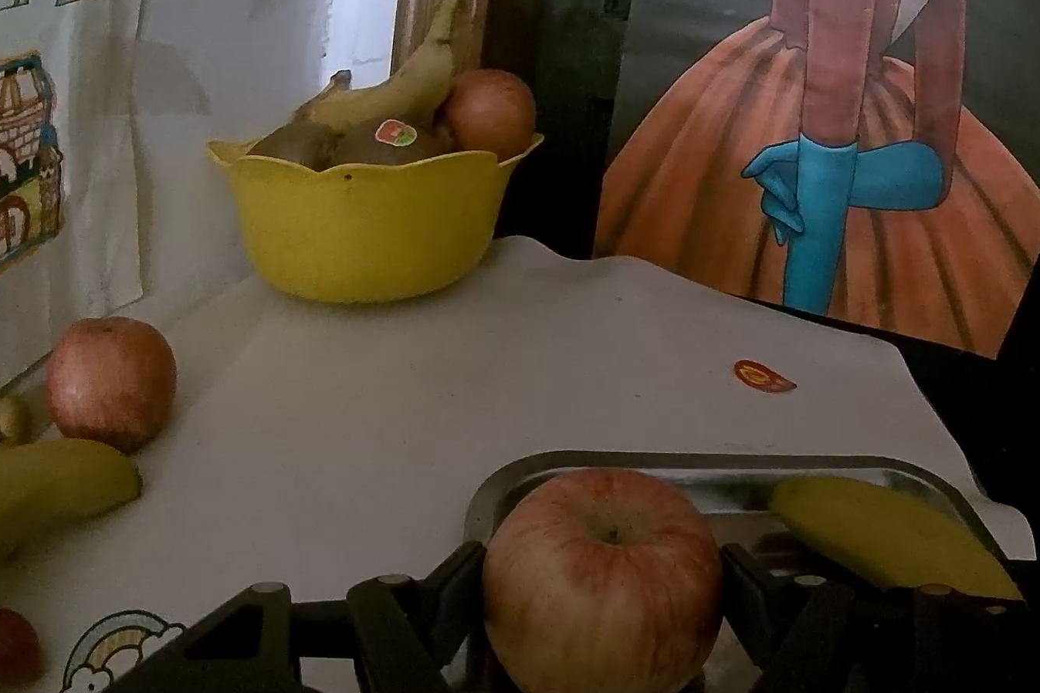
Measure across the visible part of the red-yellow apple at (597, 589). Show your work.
Actual span ≈ 5.5 cm
Opposite edges: (483, 589), (721, 589)
Span in the image = 721 - 483 = 238 px
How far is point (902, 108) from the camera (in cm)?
53.9
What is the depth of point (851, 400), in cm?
33.0
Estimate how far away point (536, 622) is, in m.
0.118
